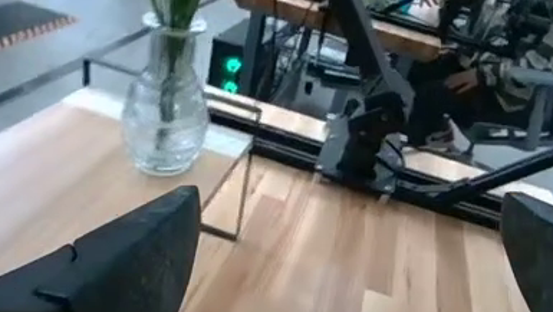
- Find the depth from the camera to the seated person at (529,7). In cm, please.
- 150.7 cm
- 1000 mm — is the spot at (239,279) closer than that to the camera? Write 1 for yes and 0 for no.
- 1
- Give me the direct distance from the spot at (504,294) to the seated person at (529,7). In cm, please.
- 128.7 cm
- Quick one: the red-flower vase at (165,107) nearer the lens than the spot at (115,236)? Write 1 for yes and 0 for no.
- 0
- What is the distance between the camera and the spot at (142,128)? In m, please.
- 0.402 m
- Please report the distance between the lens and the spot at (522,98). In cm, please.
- 161.4 cm
